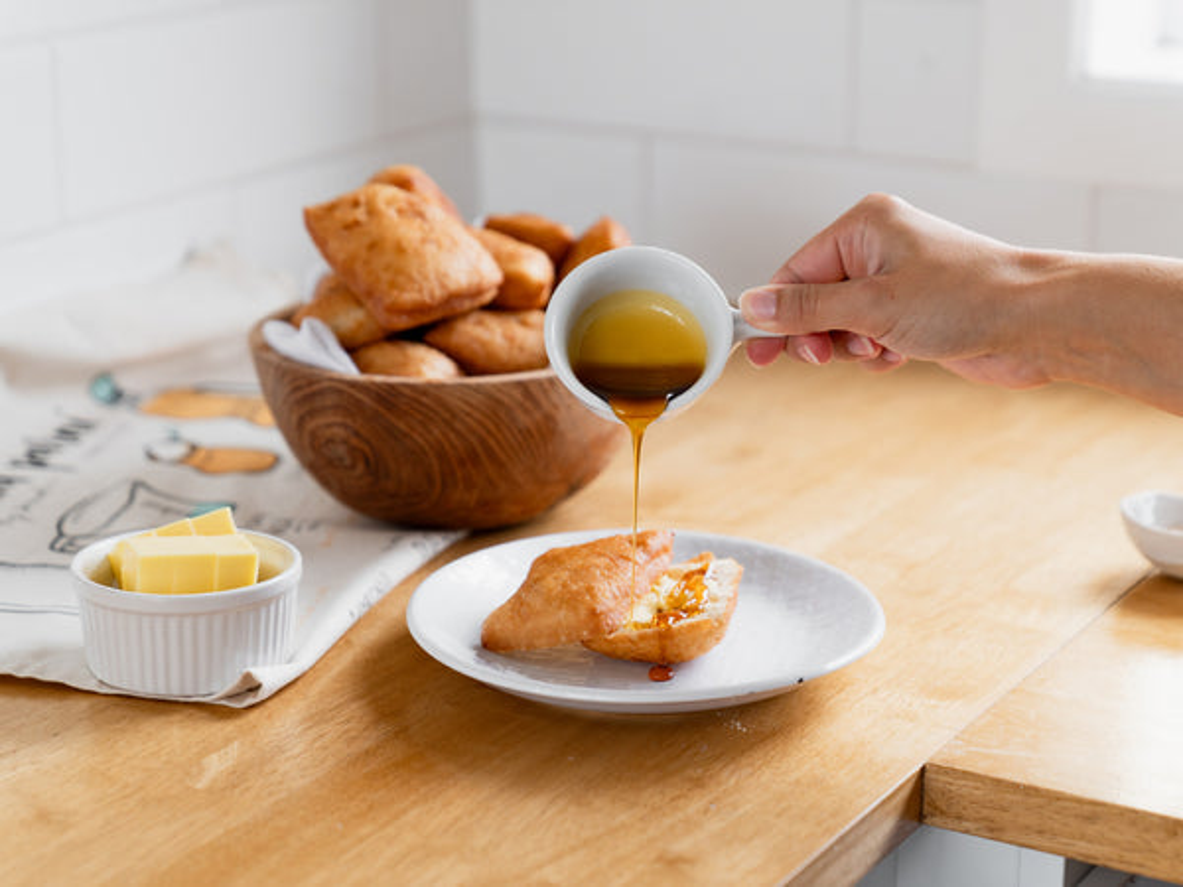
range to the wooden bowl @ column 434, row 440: 1262 millimetres
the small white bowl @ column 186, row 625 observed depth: 1116 millimetres
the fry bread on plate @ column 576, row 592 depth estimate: 1134 millimetres
